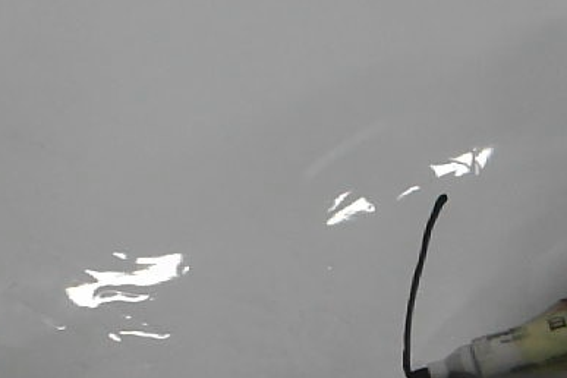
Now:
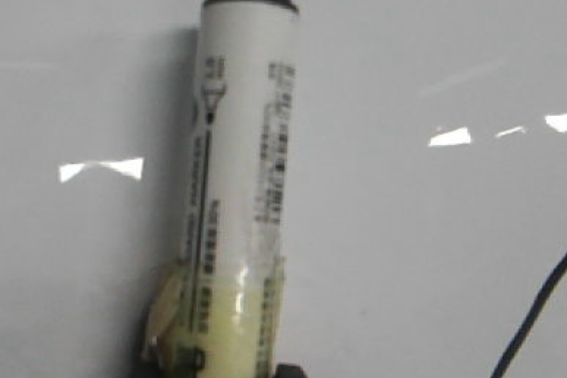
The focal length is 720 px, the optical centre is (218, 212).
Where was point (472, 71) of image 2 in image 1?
[353, 120]
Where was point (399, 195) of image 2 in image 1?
[334, 195]
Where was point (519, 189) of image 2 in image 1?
[396, 179]
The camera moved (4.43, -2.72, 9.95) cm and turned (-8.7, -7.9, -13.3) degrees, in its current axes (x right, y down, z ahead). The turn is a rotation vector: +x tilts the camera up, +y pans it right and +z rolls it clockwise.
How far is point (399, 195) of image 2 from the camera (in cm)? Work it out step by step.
Same point in image 1: (334, 195)
Lens distortion: small
Corrected for the turn = (334, 195) rotated by (8.7, 7.9, 13.3) degrees = (454, 123)
Shift in y = 123 - 195 = -72 px
Pixels from centre = 123 - 212 = -89 px
Depth = (focal length * move down - pixels from centre * move ahead) / shift = (720 * (-2.72) - (-89) * 9.95) / (-72) = (-1958.4 - (-885.55)) / (-72) = -1072.85 / (-72) = 14.9 cm
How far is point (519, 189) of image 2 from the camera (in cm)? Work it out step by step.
Same point in image 1: (396, 179)
Lens distortion: small
Corrected for the turn = (396, 179) rotated by (8.7, 7.9, 13.3) degrees = (525, 121)
Shift in y = 121 - 189 = -68 px
Pixels from centre = 121 - 212 = -91 px
Depth = (focal length * move down - pixels from centre * move ahead) / shift = (720 * (-2.72) - (-91) * 9.95) / (-68) = (-1958.4 - (-905.45)) / (-68) = -1052.95 / (-68) = 15.5 cm
